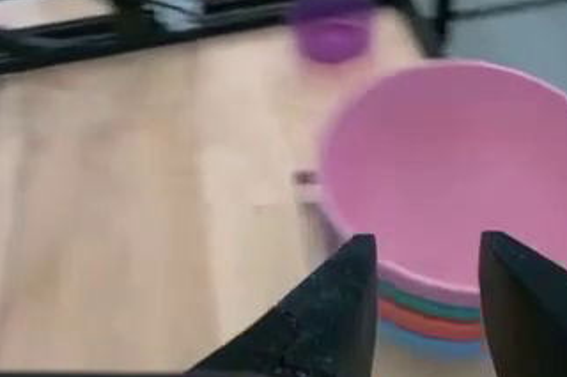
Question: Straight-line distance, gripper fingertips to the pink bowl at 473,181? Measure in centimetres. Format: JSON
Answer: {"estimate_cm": 23}

